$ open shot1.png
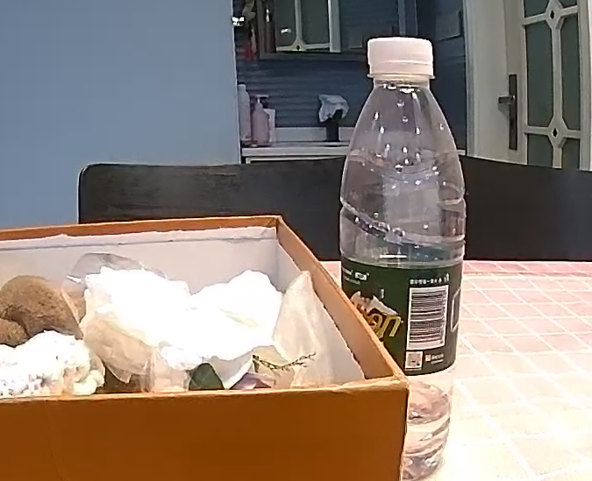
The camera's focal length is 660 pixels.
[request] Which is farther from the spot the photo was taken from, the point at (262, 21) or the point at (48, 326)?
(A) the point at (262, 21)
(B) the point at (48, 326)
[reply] (A) the point at (262, 21)
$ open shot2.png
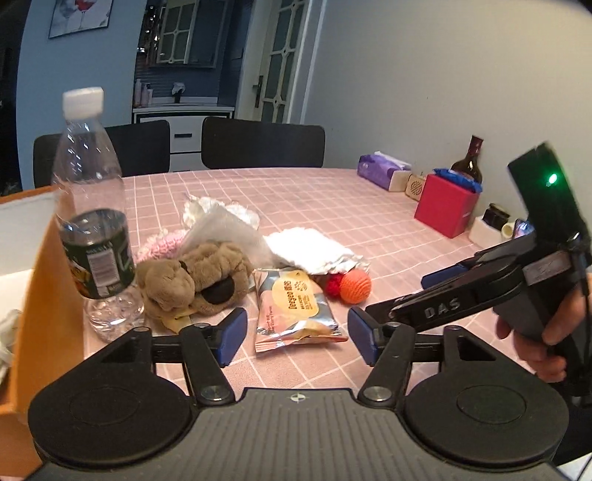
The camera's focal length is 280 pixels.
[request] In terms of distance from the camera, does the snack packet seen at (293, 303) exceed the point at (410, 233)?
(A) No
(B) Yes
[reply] (A) No
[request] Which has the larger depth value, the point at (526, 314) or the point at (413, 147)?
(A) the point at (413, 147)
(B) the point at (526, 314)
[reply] (A) the point at (413, 147)
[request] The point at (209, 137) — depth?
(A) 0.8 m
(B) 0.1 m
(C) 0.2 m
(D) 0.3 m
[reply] (A) 0.8 m
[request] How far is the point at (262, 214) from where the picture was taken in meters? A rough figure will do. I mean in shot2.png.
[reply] 0.5 m
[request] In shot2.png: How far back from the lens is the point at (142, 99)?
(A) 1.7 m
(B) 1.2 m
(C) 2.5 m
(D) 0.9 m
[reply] (A) 1.7 m
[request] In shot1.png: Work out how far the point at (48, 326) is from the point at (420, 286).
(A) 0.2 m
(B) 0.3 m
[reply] (A) 0.2 m
